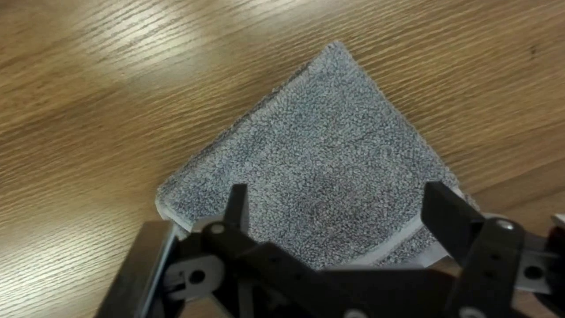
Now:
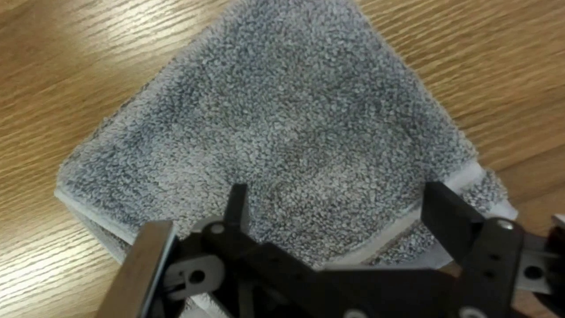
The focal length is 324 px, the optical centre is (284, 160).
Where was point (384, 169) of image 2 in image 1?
[393, 194]
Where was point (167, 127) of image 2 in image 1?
[241, 164]
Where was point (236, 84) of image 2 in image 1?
[292, 136]
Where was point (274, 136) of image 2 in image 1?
[316, 170]
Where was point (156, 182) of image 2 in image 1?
hidden
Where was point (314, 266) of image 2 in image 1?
[341, 262]
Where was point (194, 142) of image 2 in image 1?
[259, 174]
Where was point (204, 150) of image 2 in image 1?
[266, 180]
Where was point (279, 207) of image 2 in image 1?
[317, 220]
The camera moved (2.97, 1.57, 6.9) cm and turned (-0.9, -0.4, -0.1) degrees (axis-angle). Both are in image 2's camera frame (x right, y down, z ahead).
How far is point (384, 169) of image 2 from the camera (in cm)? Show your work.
Same point in image 1: (393, 194)
Lens distortion: small
Corrected for the turn = (393, 194) rotated by (0.9, 0.4, 0.1) degrees = (395, 189)
Disparity in y = 189 - 169 = 20 px
Pixels from centre = 189 - 160 = 29 px
Depth = (focal length × move down - pixels from centre × move ahead) / disparity = (324 × 1.57 - 29 × 6.9) / 20 = (508.68 - 200.1) / 20 = 308.58 / 20 = 15.4 cm
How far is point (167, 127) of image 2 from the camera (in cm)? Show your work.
Same point in image 1: (241, 164)
Lens distortion: small
Corrected for the turn = (241, 164) rotated by (0.9, 0.4, 0.1) degrees = (243, 159)
Disparity in x = 243 - 167 = 76 px
Pixels from centre = 243 - 284 = -41 px
Depth = (focal length × move right - pixels from centre × move ahead) / disparity = (324 × 2.97 - (-41) × 6.9) / 76 = (962.28 - (-282.9)) / 76 = 1245.18 / 76 = 16.4 cm
